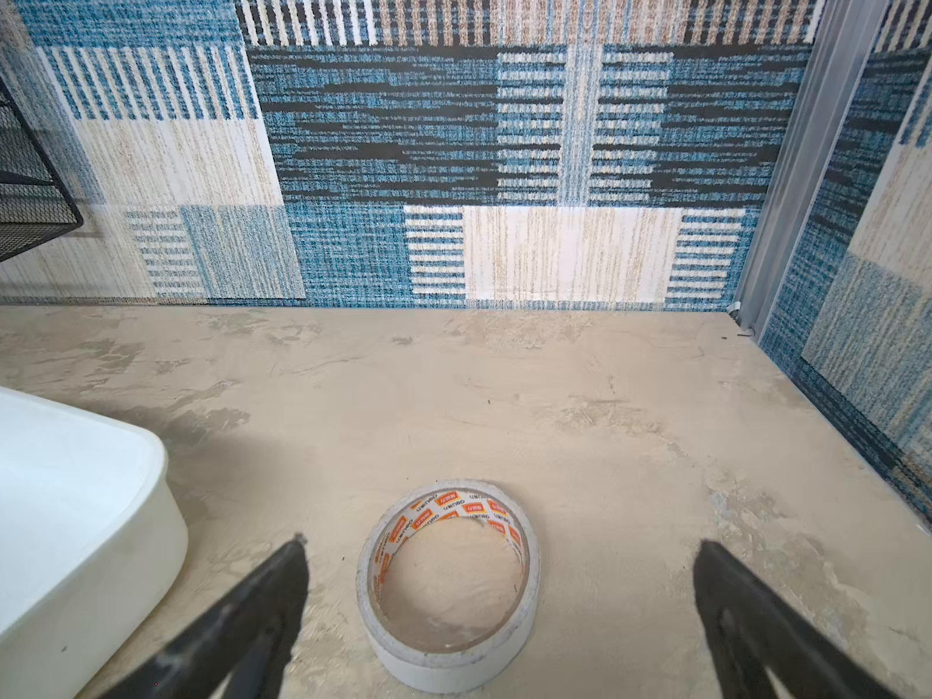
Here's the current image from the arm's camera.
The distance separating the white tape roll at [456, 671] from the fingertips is 4.4in.
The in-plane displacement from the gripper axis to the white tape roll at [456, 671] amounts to 0.8in left and 4.1in down.
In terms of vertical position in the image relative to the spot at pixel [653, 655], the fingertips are further up.
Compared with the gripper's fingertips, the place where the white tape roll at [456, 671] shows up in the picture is lower.
